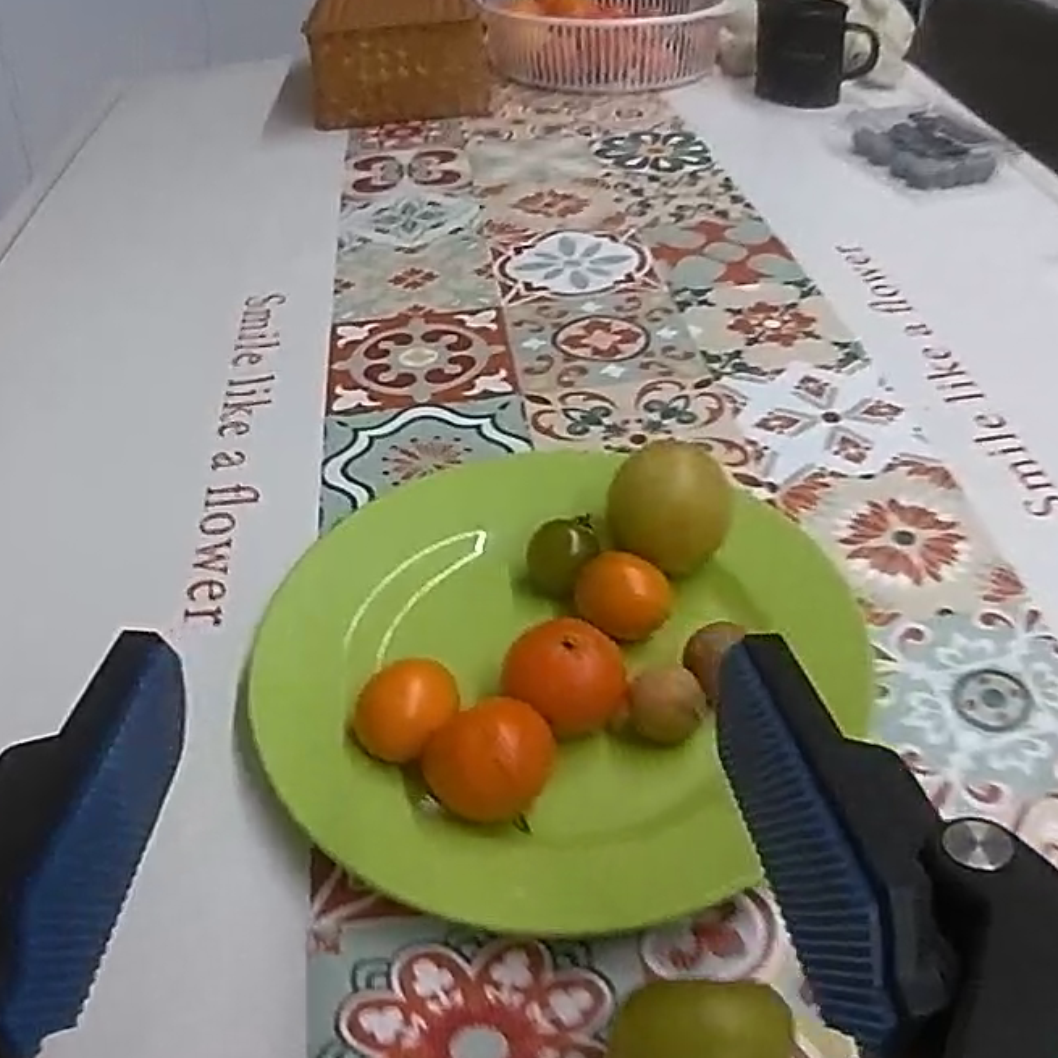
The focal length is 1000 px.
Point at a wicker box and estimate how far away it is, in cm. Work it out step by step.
Pixel: (393, 44)
Edges: (311, 55), (483, 37)
Apparent span = sqrt((483 - 311)^2 + (55 - 37)^2) = 173 px
Actual span ≈ 15.1 cm
Depth = focal length * actual span / apparent span = 1000 * 15.1 / 173 = 87.3 cm
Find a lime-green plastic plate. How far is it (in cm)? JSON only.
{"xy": [625, 839], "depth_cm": 28.3}
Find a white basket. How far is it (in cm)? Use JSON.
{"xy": [653, 37], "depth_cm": 85.2}
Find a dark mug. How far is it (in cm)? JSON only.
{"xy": [805, 29], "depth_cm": 81.2}
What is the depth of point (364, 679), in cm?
34.7
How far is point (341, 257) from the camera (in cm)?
64.6
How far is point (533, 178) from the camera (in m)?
0.737
